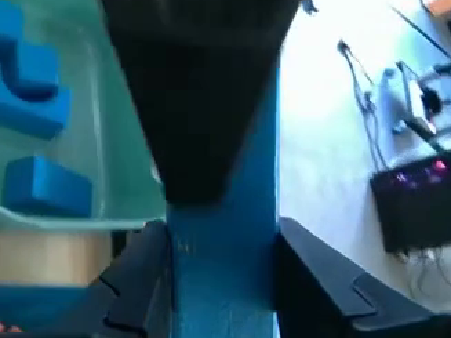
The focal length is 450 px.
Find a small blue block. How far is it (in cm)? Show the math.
Position in the image: (47, 189)
Endpoints: (5, 182), (91, 190)
Span in pixels = sqrt((91 - 5)**2 + (190 - 182)**2) = 86 px
Real span ~ 5.9 cm
Depth = focal length * real span / span in pixels = 450 * 5.9 / 86 = 30.9 cm
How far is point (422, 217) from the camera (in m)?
2.347
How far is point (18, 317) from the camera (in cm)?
26.7
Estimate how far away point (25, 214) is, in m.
0.301
